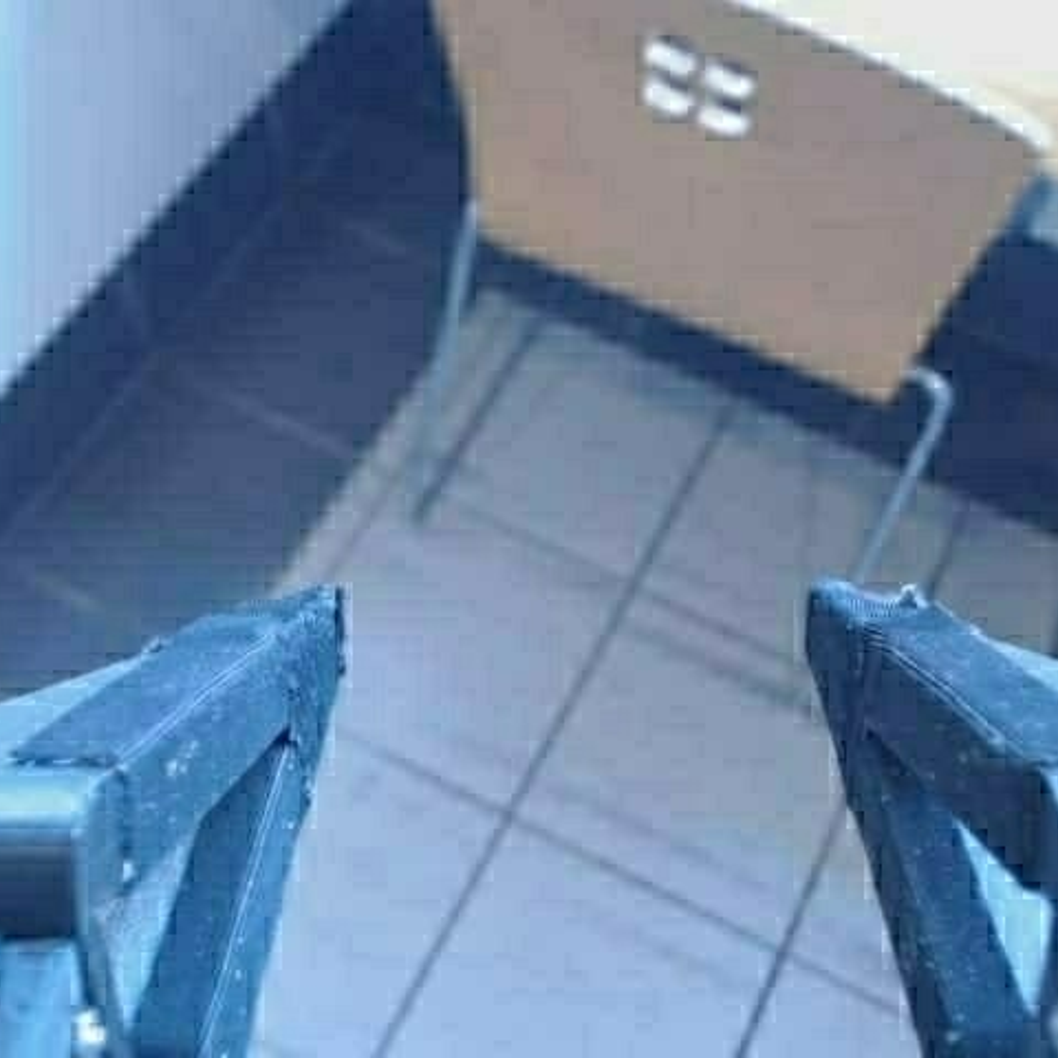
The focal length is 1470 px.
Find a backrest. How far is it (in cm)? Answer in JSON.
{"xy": [704, 159], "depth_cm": 94.0}
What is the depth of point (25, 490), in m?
1.42
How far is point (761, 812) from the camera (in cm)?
136.9
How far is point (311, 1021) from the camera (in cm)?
124.6
